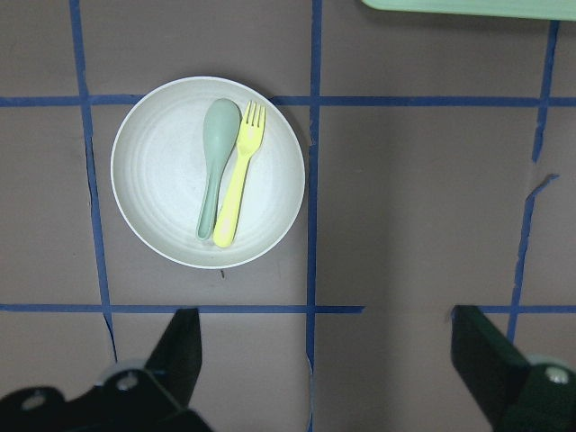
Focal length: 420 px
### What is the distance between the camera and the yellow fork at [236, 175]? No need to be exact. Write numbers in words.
forty-four centimetres

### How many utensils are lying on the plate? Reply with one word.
Two

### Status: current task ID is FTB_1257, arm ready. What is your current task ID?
FTB_1257

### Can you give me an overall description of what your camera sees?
I'm looking down at a brownish-grey surface marked with a grid of blue tape lines. A round white dish holding a spoon and a fork sits on the left, and the edge of a pale green object shows at the top right. The dark jaws of my gripper are visible in the lower corners.

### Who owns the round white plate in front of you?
I can't tell from the photo who owns the plate.

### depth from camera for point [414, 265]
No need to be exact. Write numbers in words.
forty-seven centimetres

